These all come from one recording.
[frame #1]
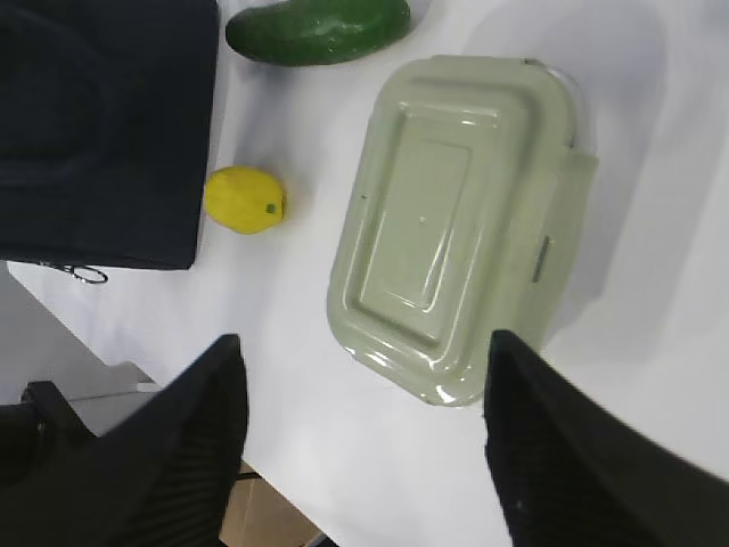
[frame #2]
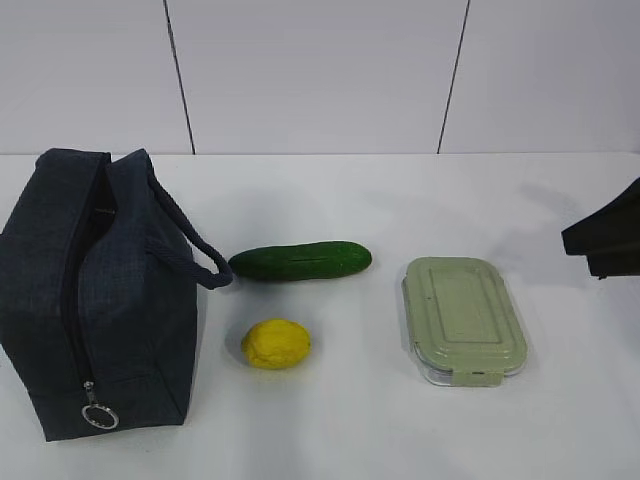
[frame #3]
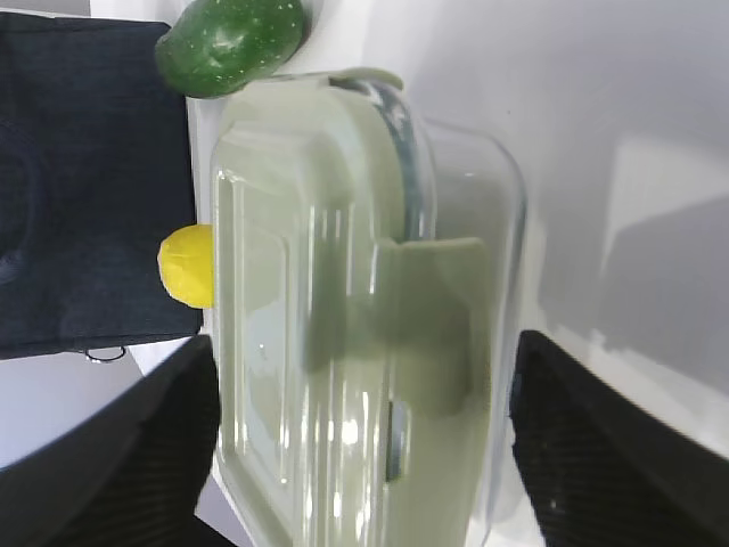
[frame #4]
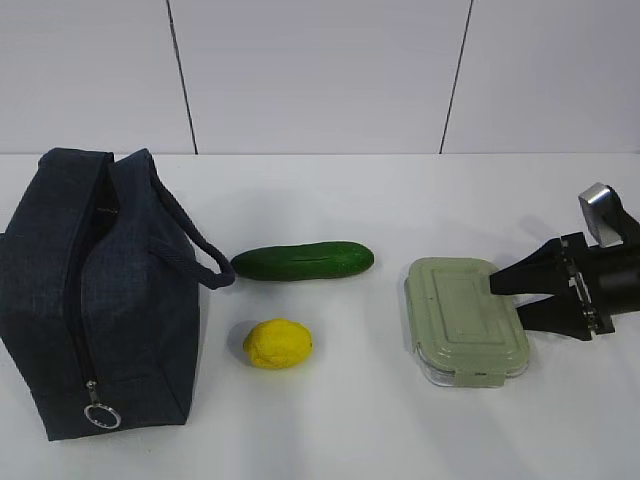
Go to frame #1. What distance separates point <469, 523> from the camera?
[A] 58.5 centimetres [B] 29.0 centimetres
[B]
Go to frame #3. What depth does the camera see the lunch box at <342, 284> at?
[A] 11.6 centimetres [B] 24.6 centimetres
[A]
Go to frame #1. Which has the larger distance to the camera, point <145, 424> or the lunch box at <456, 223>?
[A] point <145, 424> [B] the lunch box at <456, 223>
[B]
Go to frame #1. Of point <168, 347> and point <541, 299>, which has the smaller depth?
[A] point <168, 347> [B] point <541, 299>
[B]
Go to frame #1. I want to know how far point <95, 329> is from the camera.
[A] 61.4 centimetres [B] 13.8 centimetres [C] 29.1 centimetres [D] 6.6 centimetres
[A]
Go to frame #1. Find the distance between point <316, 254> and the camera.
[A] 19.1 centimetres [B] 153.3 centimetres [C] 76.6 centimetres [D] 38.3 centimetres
[D]
